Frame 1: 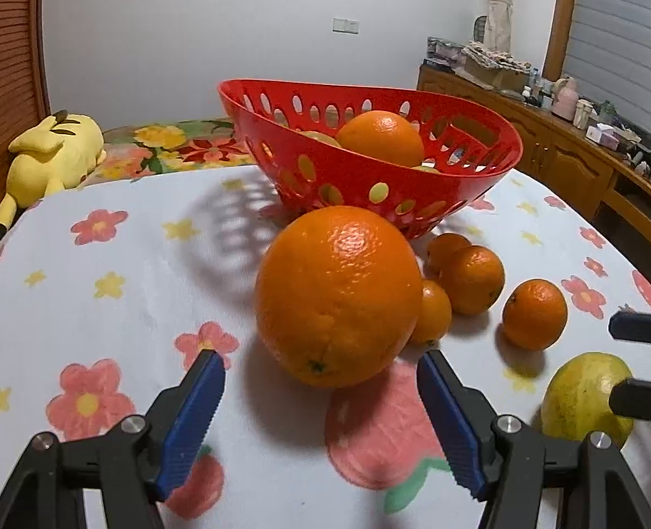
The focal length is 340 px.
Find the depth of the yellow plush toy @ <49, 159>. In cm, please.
About 59.4 centimetres.
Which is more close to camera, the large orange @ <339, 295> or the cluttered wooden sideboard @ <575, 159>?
The large orange, it seems.
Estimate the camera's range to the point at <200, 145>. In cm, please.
The camera is 106.0 centimetres from the point at <200, 145>.
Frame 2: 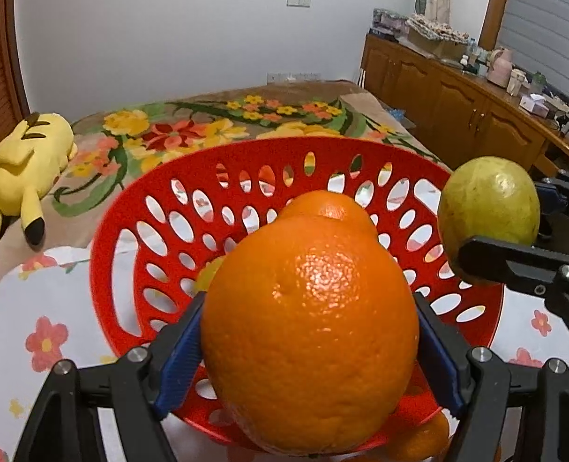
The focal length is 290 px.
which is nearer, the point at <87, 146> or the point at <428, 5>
Closer: the point at <87, 146>
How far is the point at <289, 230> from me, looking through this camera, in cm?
Estimated at 9.0 centimetres.
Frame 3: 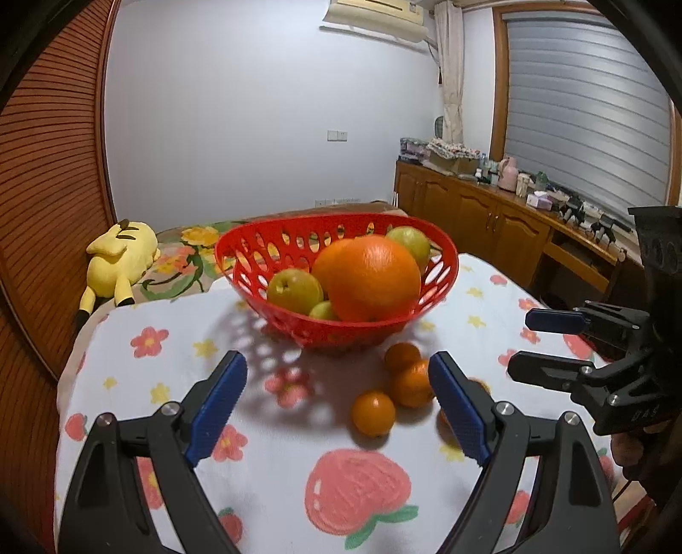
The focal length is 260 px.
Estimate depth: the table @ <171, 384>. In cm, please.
Depth: 20.5 centimetres.
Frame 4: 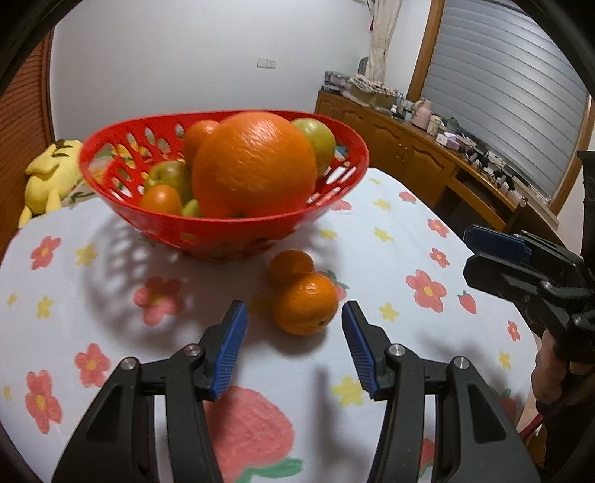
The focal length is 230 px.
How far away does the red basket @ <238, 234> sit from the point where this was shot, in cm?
Roughly 11.3 centimetres from the viewpoint.
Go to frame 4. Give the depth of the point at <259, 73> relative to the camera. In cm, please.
It's 154.4 centimetres away.
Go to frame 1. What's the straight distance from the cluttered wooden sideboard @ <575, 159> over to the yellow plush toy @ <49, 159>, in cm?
That's roughly 183.6 centimetres.
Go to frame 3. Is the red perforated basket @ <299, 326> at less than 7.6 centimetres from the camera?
No.
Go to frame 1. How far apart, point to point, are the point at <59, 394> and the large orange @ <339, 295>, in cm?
Best guess: 15.8 centimetres.
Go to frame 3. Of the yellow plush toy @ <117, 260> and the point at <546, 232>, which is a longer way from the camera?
The point at <546, 232> lies farther out.
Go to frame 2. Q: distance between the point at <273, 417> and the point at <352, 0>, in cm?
Approximately 227.5 centimetres.
